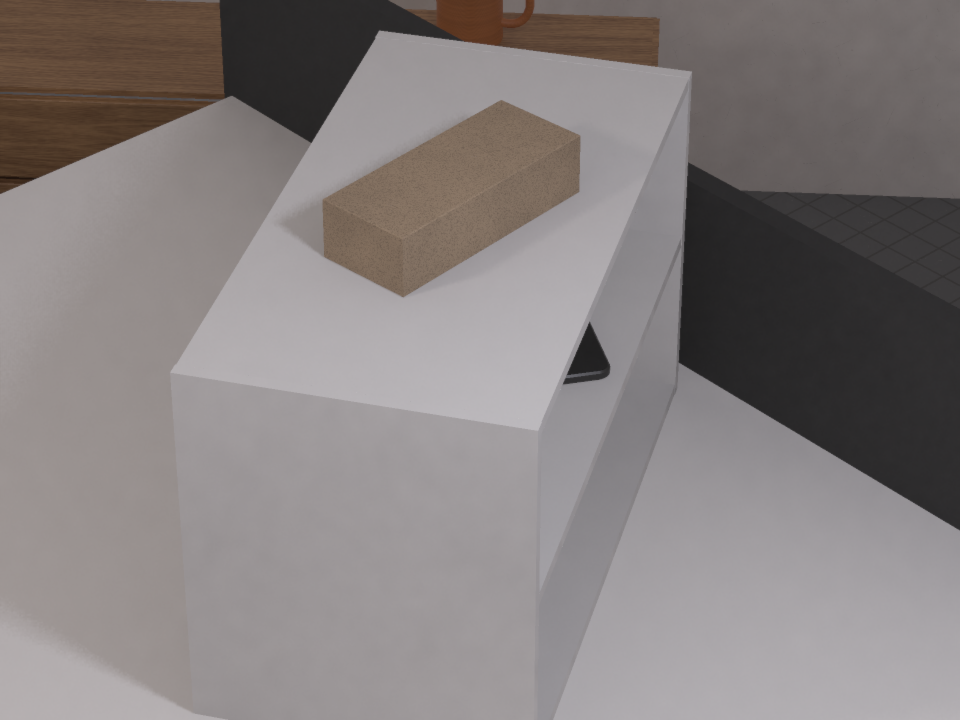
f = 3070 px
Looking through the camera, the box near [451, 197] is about 213 centimetres away.
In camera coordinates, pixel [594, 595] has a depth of 231 centimetres.
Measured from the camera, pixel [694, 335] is 255 centimetres away.
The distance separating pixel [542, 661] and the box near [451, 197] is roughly 36 centimetres.
